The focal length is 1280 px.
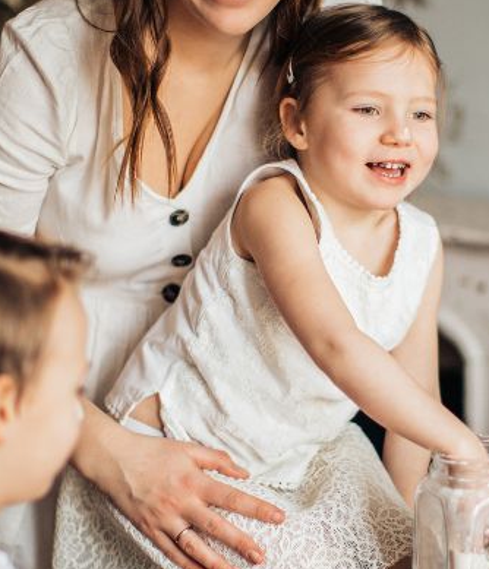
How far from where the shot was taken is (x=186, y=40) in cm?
166

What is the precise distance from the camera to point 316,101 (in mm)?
1509

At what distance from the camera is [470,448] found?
127 centimetres

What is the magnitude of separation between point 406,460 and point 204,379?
0.28 meters

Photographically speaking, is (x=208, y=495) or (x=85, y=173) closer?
(x=208, y=495)

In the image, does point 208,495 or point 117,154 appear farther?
point 117,154

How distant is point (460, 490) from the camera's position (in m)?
1.19

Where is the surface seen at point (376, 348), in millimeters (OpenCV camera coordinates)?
(140, 68, 1347)

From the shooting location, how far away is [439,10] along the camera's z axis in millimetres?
2793

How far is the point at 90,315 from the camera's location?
66.9 inches

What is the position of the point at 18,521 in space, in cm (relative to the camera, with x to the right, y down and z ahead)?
(-30, 31, 168)

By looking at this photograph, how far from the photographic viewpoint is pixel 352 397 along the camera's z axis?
1.35 m

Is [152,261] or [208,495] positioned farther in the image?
[152,261]

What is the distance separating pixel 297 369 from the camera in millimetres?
1506

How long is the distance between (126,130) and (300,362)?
1.24 feet

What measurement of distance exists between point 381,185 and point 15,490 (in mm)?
675

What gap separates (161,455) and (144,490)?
0.05 meters

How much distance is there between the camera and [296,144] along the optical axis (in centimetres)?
154

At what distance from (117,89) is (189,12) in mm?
134

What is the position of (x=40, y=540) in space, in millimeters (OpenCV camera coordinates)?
(-272, 342, 1706)

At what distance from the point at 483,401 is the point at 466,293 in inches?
8.7
